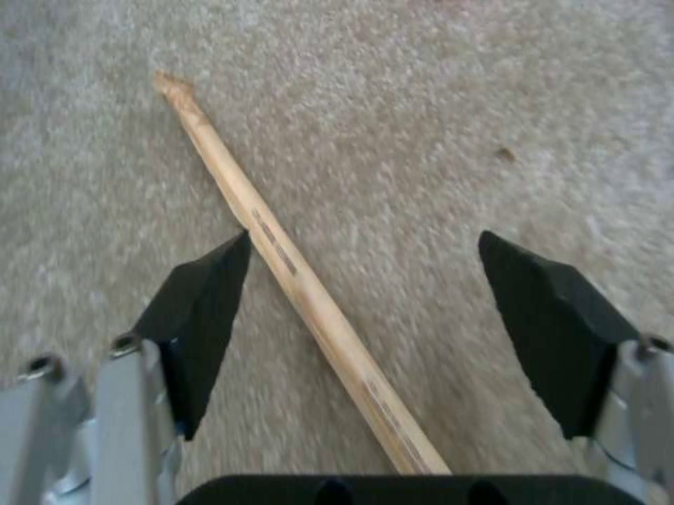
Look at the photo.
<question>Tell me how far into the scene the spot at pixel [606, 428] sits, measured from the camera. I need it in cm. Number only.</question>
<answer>8.0</answer>
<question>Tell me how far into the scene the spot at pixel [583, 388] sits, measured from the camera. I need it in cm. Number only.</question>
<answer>8.5</answer>
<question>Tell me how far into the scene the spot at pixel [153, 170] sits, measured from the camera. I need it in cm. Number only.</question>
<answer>19.5</answer>
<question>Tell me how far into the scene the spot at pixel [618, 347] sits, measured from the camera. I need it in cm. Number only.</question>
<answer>7.9</answer>
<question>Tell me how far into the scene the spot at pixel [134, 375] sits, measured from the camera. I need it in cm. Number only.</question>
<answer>7.2</answer>
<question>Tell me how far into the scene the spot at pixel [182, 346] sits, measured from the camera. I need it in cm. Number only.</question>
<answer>8.2</answer>
